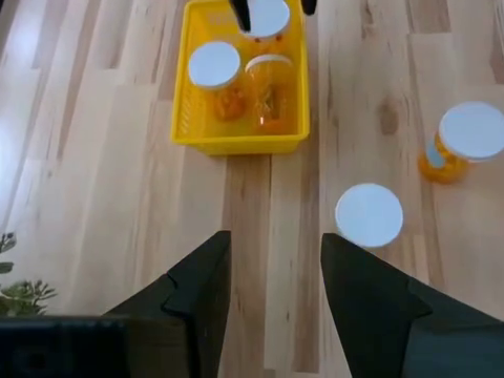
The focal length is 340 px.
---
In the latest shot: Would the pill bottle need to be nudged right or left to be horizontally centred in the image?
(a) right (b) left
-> b
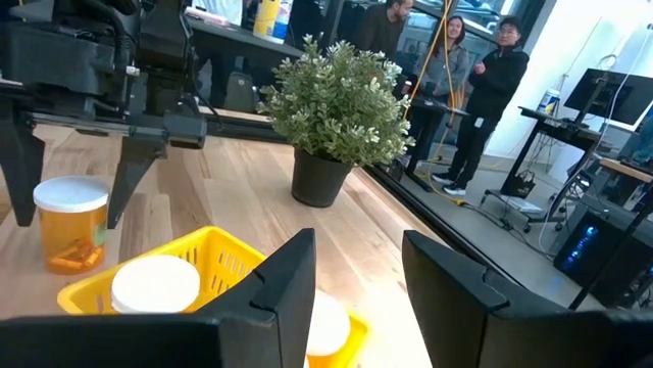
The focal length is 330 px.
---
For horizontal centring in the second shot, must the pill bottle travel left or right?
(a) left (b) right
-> b
